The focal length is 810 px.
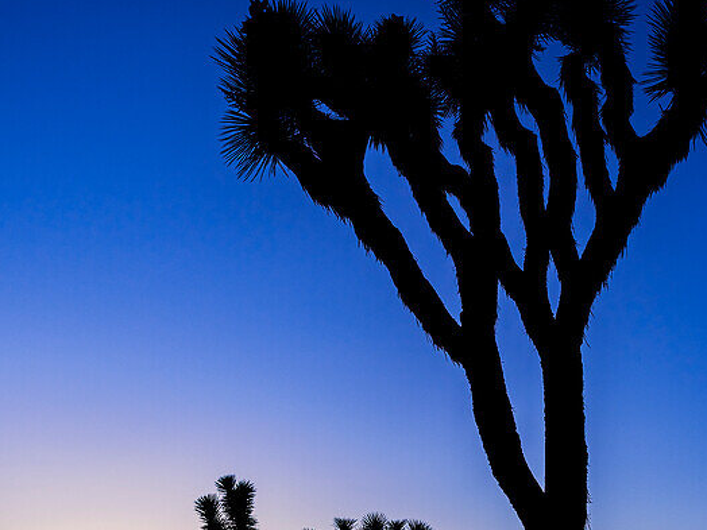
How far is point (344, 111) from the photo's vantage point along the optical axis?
874 cm

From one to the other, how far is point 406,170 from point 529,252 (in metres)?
1.51

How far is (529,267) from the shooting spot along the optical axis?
774cm

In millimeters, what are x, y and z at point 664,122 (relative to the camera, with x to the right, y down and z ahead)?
(3253, -1501, 8273)

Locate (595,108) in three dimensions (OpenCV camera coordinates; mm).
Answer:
(2603, -1679, 8580)

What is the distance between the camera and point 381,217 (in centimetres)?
810

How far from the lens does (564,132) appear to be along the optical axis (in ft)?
27.2

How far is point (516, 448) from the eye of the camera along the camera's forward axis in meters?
7.05

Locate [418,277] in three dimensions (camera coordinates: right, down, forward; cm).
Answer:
(64, 12, 779)

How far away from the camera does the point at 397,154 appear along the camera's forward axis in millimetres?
8332

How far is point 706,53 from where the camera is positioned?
28.0 feet

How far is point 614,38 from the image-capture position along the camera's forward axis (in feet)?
29.4

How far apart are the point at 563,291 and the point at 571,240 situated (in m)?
0.58

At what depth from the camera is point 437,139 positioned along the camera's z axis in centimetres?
900
